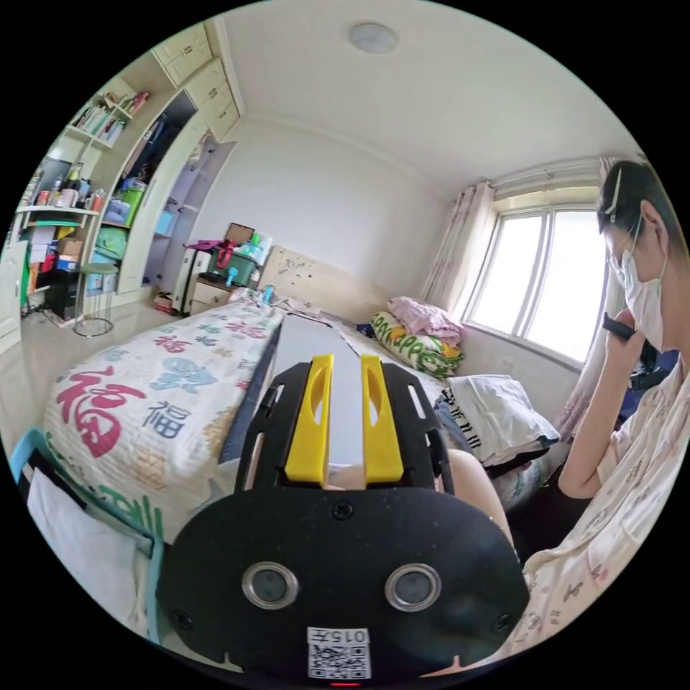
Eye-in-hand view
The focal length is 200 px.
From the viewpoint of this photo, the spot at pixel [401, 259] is 331 cm away.
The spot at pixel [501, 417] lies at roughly 68 cm from the camera.
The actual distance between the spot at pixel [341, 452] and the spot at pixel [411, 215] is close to 397 cm.
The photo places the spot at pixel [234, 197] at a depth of 242 cm.
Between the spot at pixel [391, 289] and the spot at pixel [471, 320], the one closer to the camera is the spot at pixel [471, 320].
